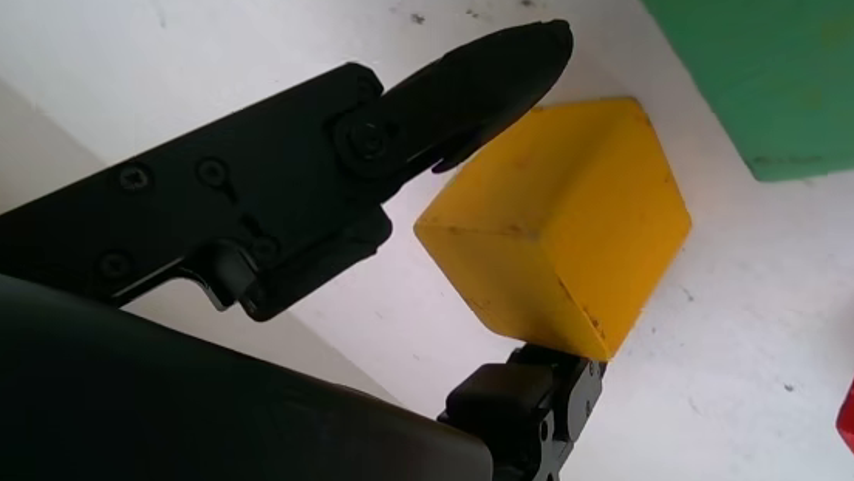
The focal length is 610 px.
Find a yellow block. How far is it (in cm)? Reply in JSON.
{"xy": [557, 248], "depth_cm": 14.1}
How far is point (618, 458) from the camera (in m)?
0.382
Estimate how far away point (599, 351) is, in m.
0.160
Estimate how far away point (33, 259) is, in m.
0.067
